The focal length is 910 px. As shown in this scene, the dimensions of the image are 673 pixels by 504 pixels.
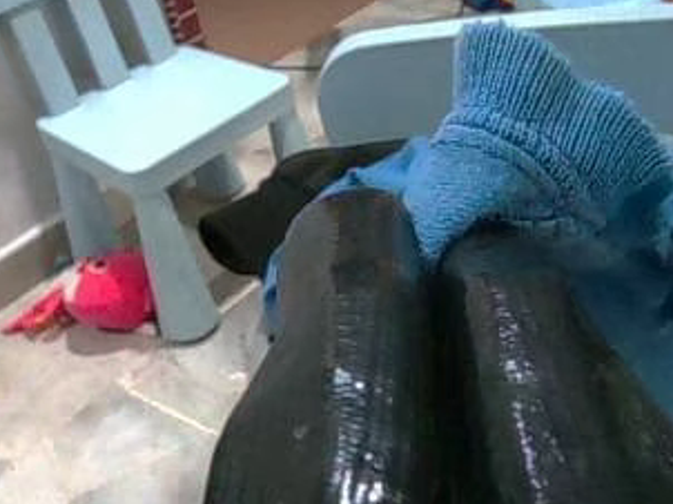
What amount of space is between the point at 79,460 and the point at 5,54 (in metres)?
0.597

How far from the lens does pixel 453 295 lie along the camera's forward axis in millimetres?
77

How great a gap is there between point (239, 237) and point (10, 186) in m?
1.046

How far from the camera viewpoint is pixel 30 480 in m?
1.179

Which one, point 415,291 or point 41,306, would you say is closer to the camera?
point 415,291

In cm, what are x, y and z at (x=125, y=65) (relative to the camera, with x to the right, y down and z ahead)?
(-32.8, -29.0, 141.0)

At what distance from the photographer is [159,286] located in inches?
51.39

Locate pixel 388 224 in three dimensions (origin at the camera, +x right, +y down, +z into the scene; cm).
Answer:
(0.5, -0.3, 8.3)

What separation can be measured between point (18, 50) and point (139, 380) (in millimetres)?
505

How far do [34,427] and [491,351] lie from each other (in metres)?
1.275

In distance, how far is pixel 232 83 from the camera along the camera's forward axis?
1344 millimetres

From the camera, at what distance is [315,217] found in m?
0.087

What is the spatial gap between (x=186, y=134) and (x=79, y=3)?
11.22 inches

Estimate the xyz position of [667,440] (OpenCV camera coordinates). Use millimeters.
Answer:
(23, 13, 64)

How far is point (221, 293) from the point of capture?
1422 mm

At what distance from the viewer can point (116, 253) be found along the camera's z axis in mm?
1361

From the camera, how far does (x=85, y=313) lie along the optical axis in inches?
52.39

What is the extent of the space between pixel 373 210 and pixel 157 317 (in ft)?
4.366

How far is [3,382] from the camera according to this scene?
1.328m
